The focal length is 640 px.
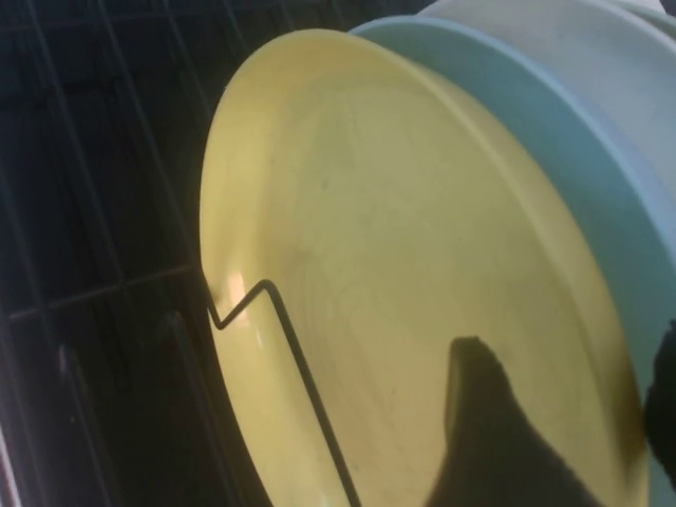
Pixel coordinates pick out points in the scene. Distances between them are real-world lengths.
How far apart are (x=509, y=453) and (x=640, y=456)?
49 mm

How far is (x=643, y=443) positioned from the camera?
11.2cm

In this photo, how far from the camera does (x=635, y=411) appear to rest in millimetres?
111

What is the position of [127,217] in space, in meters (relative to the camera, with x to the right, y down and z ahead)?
(-0.090, -0.019, 0.285)

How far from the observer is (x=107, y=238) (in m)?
0.28

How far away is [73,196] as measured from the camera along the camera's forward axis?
0.920 feet

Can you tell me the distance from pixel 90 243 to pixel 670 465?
0.769 ft

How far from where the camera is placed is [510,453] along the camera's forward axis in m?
0.07

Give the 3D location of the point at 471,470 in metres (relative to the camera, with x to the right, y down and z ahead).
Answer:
(0.016, 0.024, 0.072)

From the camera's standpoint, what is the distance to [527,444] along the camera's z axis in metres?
0.08

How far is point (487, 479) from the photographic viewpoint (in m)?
0.07

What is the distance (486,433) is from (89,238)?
0.23 m

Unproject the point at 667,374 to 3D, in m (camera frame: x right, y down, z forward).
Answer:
(0.058, 0.019, 0.110)

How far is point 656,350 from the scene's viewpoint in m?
0.12

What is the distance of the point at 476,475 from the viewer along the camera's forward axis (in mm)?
71
